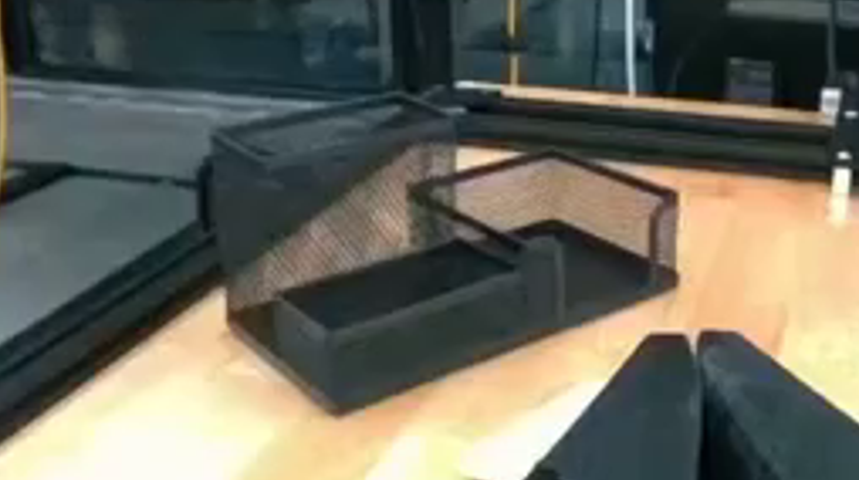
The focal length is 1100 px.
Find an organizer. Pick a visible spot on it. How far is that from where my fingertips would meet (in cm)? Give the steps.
Where the fingertips would meet: pixel (693, 382), depth: about 11.0 cm
Organizer: pixel (404, 261), depth: about 53.7 cm
Forward = object depth - fingertip depth = 53.7 - 11.0 = 42.7 cm
Right of the fingertips: about -10.2 cm
Down from the fingertips: about 1.6 cm
Distance = sqrt(forward^2 + right^2 + down^2) = sqrt(42.7^2 + (-10.2)^2 + 1.6^2) = 43.9 cm
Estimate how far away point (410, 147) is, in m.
0.530
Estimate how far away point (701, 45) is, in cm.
108.5
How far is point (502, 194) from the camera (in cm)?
61.4
